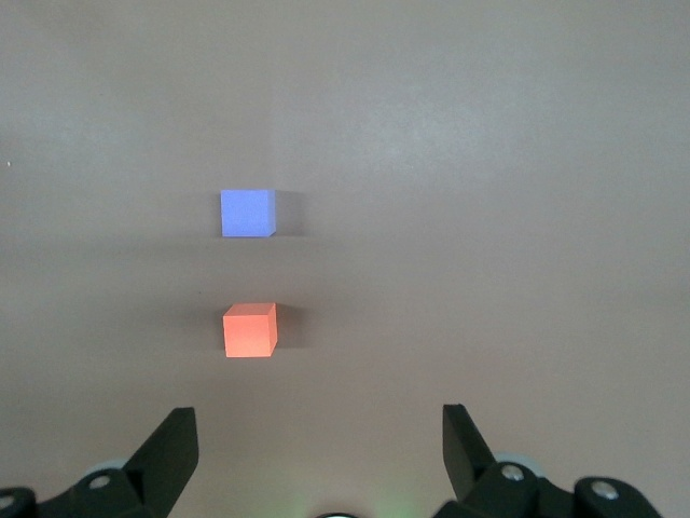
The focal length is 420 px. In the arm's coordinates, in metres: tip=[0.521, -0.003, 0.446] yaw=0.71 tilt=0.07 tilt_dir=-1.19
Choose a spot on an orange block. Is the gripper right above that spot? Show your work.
Orange block: pixel (250, 329)
Spot straight below the gripper: (343, 246)
Offset right in the image: about -0.127 m
Offset up in the image: about -0.105 m
Image right, in the arm's axes = (cos(yaw), sin(yaw)) = (cos(0.71), sin(0.71)) = (0.758, 0.652)
Image up, in the arm's axes = (-sin(yaw), cos(yaw)) = (-0.652, 0.758)
Move = offset right * image right + offset up * image up = -0.127 * (0.758, 0.652) + (-0.105) * (-0.652, 0.758) = (-0.028, -0.162) m
New position = tip + move = (0.521, -0.003) + (-0.028, -0.162) = (0.493, -0.165) m
Distance to move = sqrt((-0.028)^2 + (-0.162)^2) = 0.164 m
Lined up (within 0.02 m)? 0.164 >= 0.02, so no
